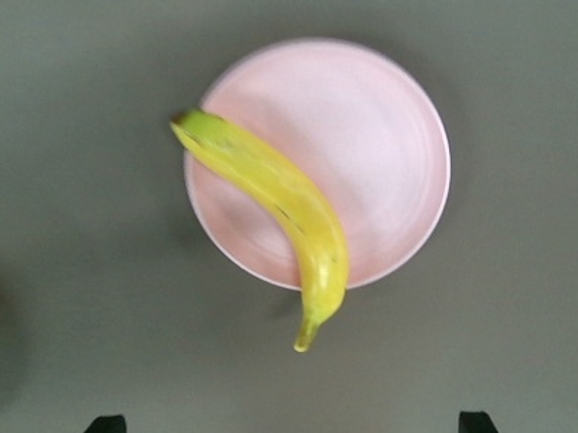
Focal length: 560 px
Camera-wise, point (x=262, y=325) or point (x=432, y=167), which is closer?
point (x=432, y=167)
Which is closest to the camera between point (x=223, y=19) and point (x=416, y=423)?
point (x=223, y=19)
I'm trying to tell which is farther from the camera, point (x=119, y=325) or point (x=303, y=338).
point (x=119, y=325)
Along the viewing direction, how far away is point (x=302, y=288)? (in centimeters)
44.8
